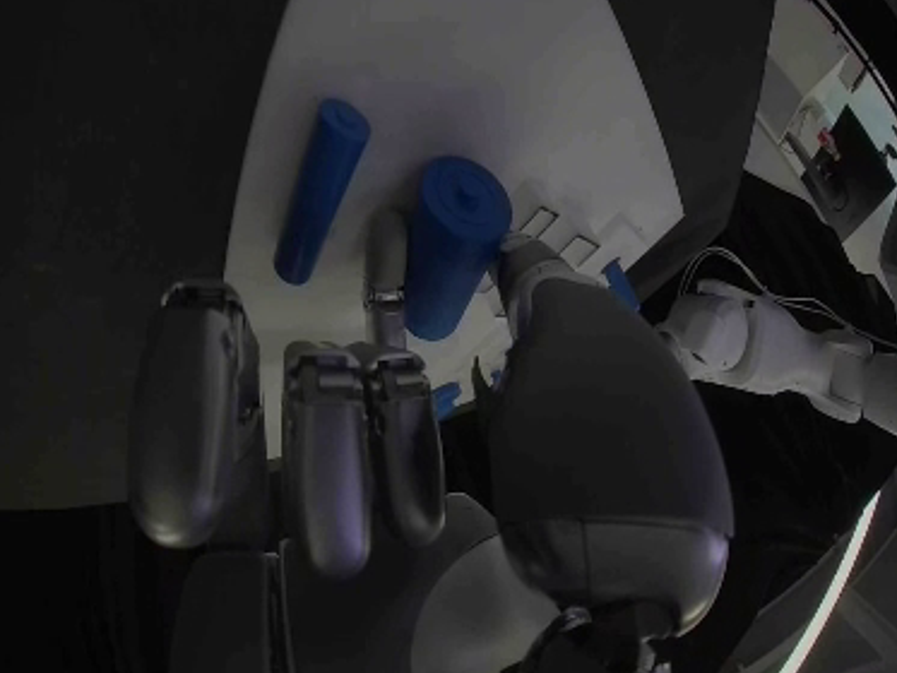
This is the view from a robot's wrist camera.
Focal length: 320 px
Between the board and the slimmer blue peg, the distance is 57 mm.
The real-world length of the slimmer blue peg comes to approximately 49 mm.
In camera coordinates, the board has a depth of 71 mm.
